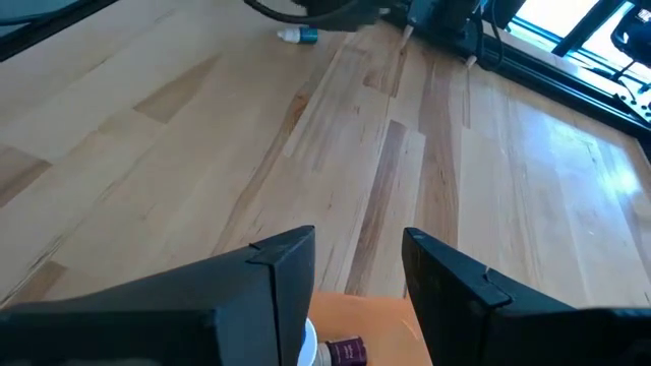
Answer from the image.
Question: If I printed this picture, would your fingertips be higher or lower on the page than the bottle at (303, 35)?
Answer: The fingertips are lower in the picture.

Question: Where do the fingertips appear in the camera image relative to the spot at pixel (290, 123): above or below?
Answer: In the camera image, the fingertips are below the spot at pixel (290, 123).

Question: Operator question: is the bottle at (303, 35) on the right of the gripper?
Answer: no

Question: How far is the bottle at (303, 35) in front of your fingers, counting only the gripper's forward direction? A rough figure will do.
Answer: Approx. 341 mm.

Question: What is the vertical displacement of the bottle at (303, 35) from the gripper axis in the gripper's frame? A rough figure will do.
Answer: About 84 mm up.

